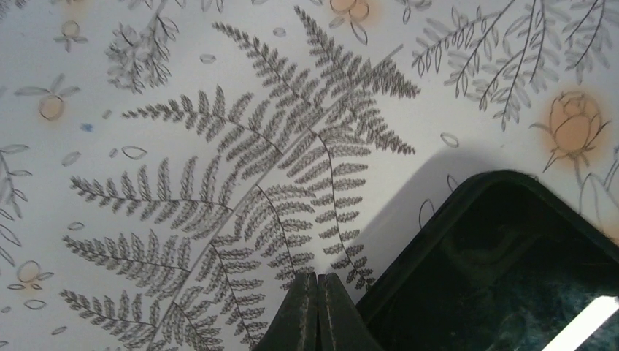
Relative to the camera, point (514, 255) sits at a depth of 95 millimeters.
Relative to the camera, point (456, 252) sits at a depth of 96 millimeters.
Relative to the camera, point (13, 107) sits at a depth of 108 millimeters.
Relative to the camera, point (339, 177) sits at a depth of 102 millimeters.
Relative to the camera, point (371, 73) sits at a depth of 103 millimeters.
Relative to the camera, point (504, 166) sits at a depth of 100 millimeters.
